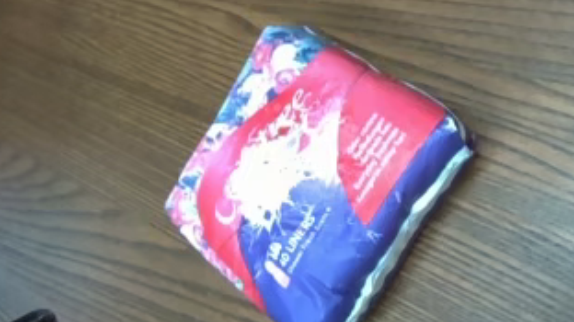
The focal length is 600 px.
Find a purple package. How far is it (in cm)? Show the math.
Location: (332, 155)
Endpoints: (238, 287), (379, 74)
Apparent span = sqrt((379 - 238)^2 + (287 - 74)^2) = 255 px
Physical span ≈ 13.1 cm
Depth = focal length * physical span / apparent span = 600 * 13.1 / 255 = 30.8 cm
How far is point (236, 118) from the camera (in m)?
0.317
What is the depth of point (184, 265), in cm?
39.5
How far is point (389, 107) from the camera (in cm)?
27.9
